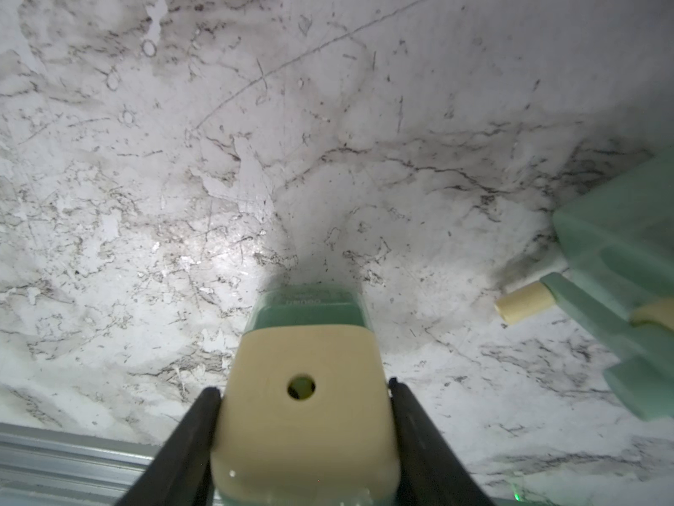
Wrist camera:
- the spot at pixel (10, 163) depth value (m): 0.11
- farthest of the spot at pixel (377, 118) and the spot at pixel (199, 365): spot at pixel (199, 365)
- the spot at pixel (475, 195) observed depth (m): 0.13
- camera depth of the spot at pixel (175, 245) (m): 0.13
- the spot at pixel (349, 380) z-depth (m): 0.09
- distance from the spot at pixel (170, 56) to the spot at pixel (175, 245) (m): 0.08
